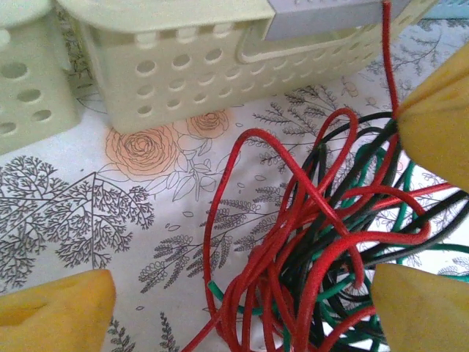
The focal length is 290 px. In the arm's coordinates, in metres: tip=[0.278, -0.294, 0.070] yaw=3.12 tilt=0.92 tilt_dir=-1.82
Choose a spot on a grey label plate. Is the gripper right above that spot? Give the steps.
Grey label plate: pixel (322, 17)
Where the gripper would land: (227, 285)
Error right in the picture ~ 0.024 m
Error up in the picture ~ 0.096 m
Picture right, in the arm's axes = (cos(yaw), sin(yaw)) = (cos(3.12), sin(3.12)) = (-1.000, 0.022)
Picture up, in the arm's axes = (-sin(yaw), cos(yaw)) = (-0.022, -1.000)
Move = error right * picture right + error up * picture up = 0.024 * (-1.000, 0.022) + 0.096 * (-0.022, -1.000) = (-0.026, -0.095) m
Target = tip + move = (0.278, -0.294) + (-0.026, -0.095) = (0.252, -0.389) m
Distance to move = sqrt((-0.026)**2 + (-0.095)**2) = 0.098 m
Lined up (within 0.02 m)? 0.098 >= 0.02, so no
